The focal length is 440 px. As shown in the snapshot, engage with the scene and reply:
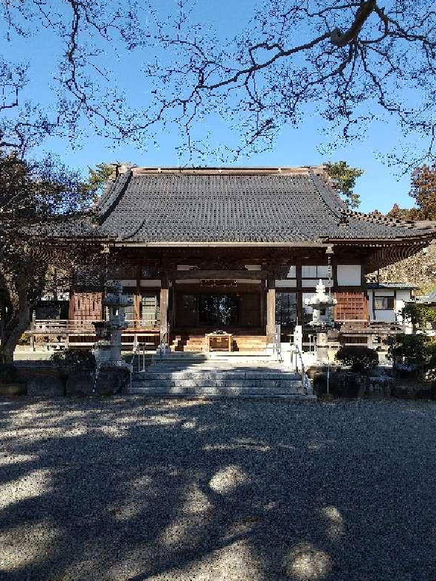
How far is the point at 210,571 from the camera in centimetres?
305

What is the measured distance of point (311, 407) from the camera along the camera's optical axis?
8.75 meters

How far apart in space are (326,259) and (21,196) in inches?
447

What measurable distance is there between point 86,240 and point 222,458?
9317 millimetres

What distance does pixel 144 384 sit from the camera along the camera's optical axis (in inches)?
411

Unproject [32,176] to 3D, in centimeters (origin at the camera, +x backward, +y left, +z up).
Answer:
(-706, 302, 185)

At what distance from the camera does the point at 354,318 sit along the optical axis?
50.8 feet

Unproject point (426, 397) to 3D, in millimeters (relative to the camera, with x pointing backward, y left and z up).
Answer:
(-9842, -4709, -2409)

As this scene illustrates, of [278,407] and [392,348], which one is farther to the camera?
[392,348]

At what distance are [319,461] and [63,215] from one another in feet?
20.1

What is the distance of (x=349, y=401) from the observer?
9.49 metres

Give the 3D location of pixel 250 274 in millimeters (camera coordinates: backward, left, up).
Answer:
(-14749, -1101, 529)

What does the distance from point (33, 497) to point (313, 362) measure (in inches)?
301

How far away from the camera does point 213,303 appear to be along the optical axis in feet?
53.8

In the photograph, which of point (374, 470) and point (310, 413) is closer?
point (374, 470)

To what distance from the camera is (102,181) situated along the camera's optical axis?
121 feet

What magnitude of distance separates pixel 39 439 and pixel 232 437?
2729 millimetres

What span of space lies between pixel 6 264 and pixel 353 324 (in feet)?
36.6

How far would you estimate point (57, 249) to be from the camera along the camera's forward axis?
1101 centimetres

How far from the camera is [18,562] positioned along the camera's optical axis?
3.13m

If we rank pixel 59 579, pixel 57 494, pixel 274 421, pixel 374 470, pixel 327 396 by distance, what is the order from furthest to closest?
pixel 327 396, pixel 274 421, pixel 374 470, pixel 57 494, pixel 59 579

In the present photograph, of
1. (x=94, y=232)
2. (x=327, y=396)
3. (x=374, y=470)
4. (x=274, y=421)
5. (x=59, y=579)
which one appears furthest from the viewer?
(x=94, y=232)

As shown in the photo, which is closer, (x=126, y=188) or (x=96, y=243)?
(x=96, y=243)
